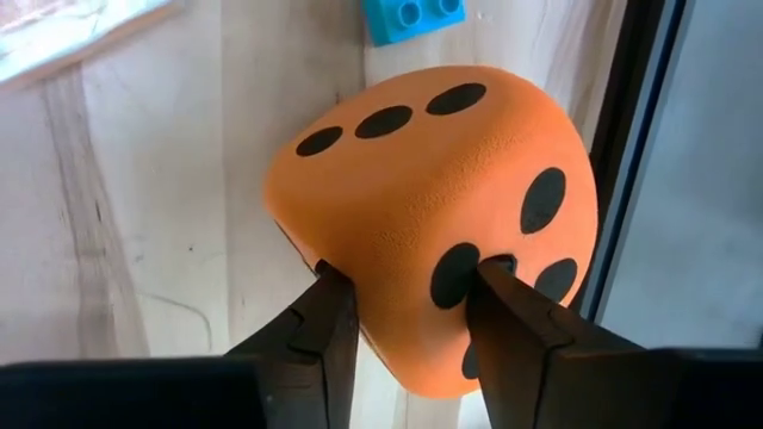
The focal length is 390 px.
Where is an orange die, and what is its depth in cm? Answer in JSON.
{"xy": [441, 215], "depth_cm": 8.7}
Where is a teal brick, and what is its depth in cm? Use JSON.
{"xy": [413, 18], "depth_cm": 13.4}
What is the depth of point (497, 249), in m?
0.097
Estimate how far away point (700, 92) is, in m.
0.221
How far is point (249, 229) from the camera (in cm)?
16.0
